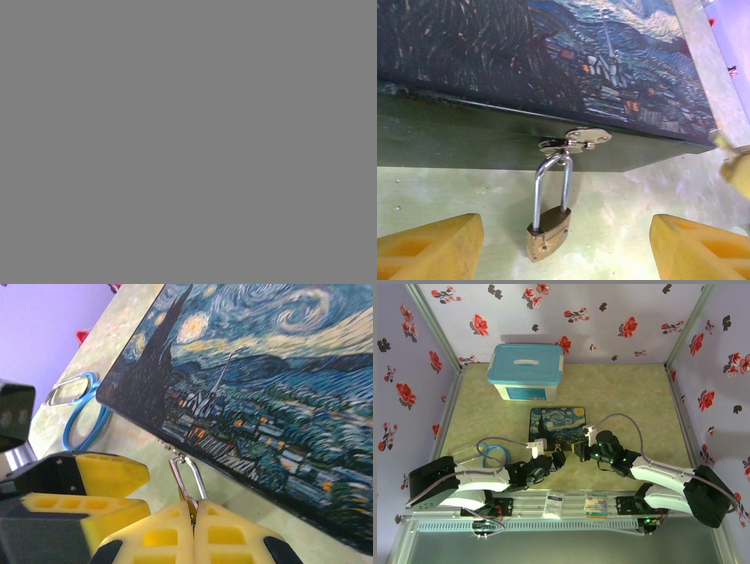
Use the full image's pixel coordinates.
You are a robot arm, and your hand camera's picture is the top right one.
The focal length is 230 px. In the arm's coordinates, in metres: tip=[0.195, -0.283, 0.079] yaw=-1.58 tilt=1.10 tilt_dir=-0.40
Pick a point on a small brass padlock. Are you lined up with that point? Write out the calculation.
Small brass padlock: pixel (549, 234)
Spot straight below the gripper: (504, 223)
Gap right in the picture ≈ 0.018 m
Gap up in the picture ≈ -0.007 m
Picture right, in the arm's axes = (cos(yaw), sin(yaw)) = (cos(-1.58), sin(-1.58)) = (-0.009, -1.000)
Picture up, in the arm's axes = (-sin(yaw), cos(yaw)) = (1.000, -0.009)
Move = gap right · picture right + gap up · picture up = 0.018 · (-0.009, -1.000) + (-0.007) · (1.000, -0.009) = (-0.007, -0.018) m
New position = tip + move = (0.195, -0.283) + (-0.007, -0.018) = (0.188, -0.301) m
Length of the move = √((-0.007)² + (-0.018)²) = 0.019 m
Lined up (within 0.02 m)? 0.019 < 0.02, so yes
